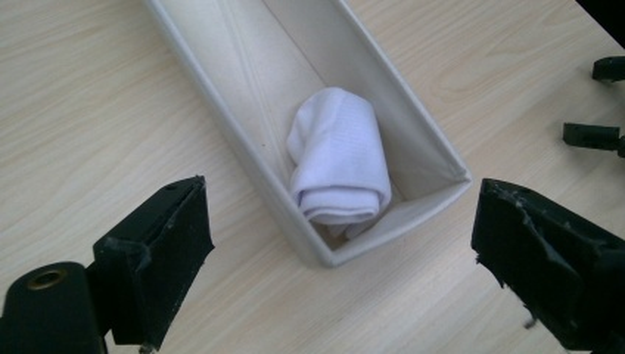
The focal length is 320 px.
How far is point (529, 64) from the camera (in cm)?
33.8
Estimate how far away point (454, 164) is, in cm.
18.7
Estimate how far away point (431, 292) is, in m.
0.267
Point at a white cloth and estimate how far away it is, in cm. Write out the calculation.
Pixel: (339, 180)
Opposite edges: (296, 163), (383, 157)
Span in the image = √((383 - 296)² + (163 - 157)²) = 87 px
Actual span ≈ 5.9 cm
Depth = focal length · actual span / span in the image = 320 · 5.9 / 87 = 21.7 cm
